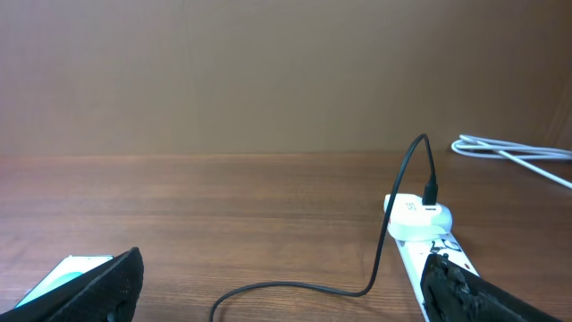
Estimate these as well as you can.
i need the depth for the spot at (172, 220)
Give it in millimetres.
432 mm
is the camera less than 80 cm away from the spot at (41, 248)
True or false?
true
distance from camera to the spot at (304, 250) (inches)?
14.3 in
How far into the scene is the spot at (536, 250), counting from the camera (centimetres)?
34.7 cm
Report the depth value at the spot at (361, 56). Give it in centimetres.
55.3 cm
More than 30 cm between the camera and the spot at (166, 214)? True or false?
true
